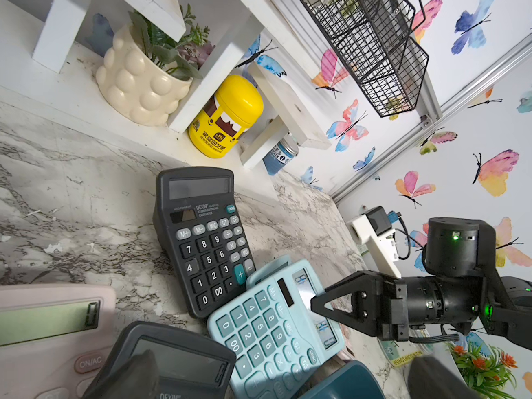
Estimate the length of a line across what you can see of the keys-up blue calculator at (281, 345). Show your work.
Real size: about 12.0 cm
Opposite edges: (236, 298), (310, 376)
Apparent size = sqrt((310 - 236)^2 + (376 - 298)^2) = 108 px
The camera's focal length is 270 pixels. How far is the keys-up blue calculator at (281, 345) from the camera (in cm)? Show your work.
Depth = focal length * real size / apparent size = 270 * 12.0 / 108 = 30.0 cm
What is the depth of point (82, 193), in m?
0.275
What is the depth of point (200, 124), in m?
0.428
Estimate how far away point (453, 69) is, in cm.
73.1
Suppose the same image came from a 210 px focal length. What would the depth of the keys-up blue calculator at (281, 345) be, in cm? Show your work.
Depth = focal length * real size / apparent size = 210 * 12.0 / 108 = 23.3 cm
